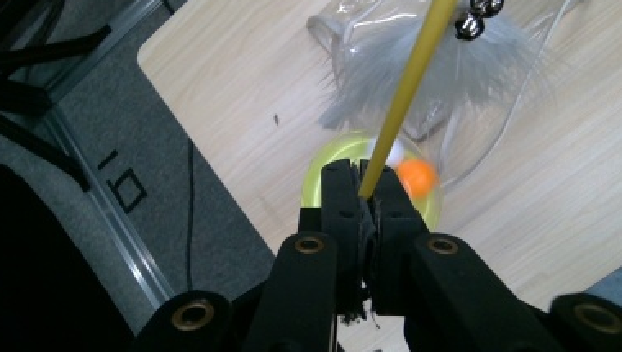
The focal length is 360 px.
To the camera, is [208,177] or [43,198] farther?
[43,198]

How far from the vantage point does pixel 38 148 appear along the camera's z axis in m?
1.198

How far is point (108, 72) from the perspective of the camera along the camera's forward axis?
1293 mm

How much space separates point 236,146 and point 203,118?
2.48 inches

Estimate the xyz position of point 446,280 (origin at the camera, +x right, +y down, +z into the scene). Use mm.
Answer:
(24, 19, 62)

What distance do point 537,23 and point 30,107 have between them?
5.056 feet

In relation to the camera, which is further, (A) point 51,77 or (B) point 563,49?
(A) point 51,77

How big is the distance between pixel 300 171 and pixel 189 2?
0.289 meters

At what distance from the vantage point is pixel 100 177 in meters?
1.293

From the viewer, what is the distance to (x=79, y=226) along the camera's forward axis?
1308 millimetres

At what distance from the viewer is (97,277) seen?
126.9cm

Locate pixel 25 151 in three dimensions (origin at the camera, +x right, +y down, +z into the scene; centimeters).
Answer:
(-108.1, -9.4, 137.7)

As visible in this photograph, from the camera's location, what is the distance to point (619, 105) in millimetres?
376

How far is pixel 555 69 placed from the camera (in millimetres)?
391

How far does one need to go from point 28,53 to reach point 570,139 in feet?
4.847

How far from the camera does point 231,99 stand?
19.16 inches

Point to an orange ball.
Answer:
[418,176]
